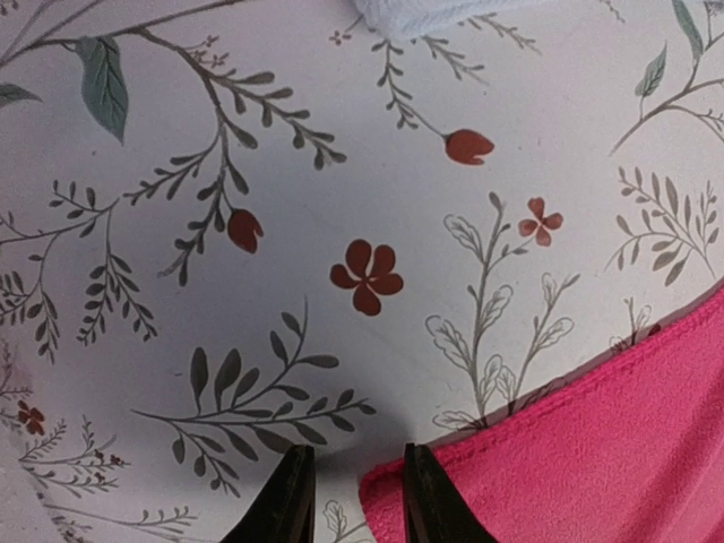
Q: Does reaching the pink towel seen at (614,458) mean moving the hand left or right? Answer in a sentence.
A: To reach the pink towel seen at (614,458), the hand has to go right.
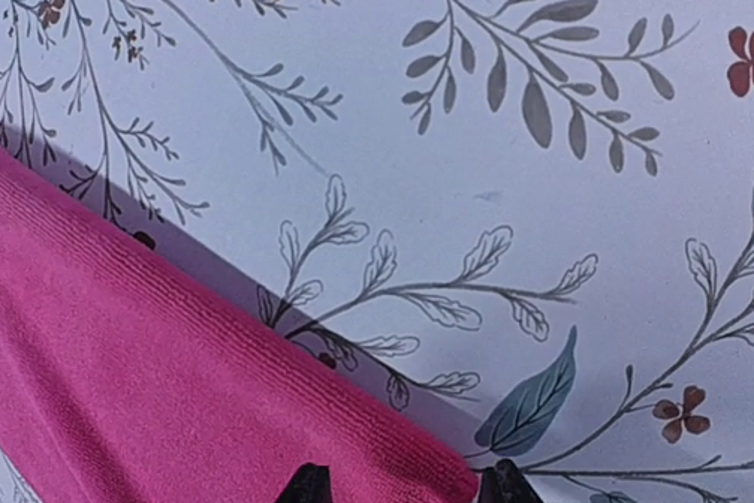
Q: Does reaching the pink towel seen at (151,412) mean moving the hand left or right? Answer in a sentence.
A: To reach the pink towel seen at (151,412), the hand has to go left.
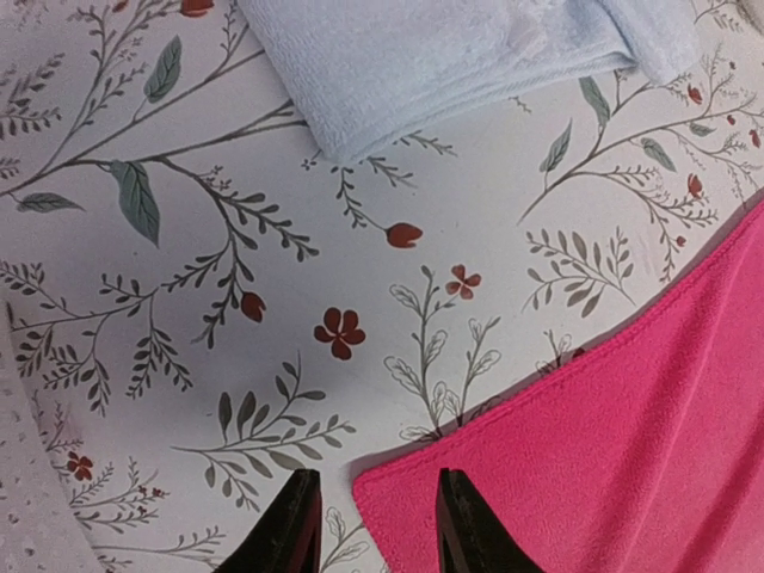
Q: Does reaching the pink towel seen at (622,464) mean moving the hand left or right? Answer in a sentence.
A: To reach the pink towel seen at (622,464), the hand has to go right.
